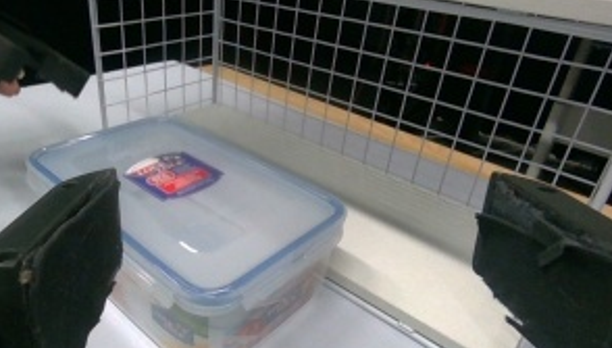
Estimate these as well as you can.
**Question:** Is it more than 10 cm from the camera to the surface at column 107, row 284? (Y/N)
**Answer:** N

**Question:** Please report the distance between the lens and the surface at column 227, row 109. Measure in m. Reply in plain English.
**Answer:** The range from the camera to the surface at column 227, row 109 is 0.540 m.

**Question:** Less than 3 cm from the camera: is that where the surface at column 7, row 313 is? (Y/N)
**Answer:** N

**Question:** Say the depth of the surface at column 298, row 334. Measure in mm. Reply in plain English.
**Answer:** Along the camera's viewing axis, the surface at column 298, row 334 is 274 mm out.

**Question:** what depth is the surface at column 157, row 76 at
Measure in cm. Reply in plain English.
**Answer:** Looking through the camera, the surface at column 157, row 76 is about 66.9 cm away.

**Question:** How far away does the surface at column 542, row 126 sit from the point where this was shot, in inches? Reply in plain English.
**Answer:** The depth of the surface at column 542, row 126 is 16.3 in.

